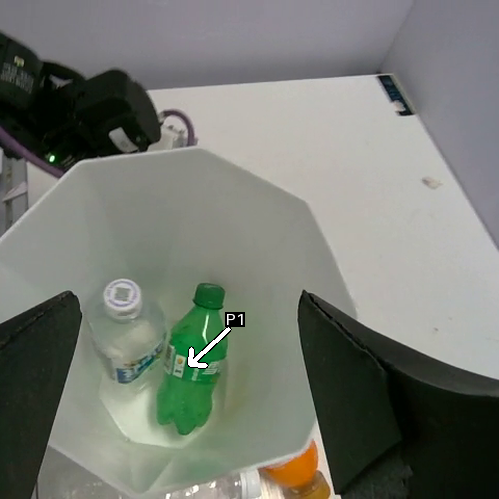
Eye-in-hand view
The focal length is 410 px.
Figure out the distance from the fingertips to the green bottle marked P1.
24.4 cm, roughly.

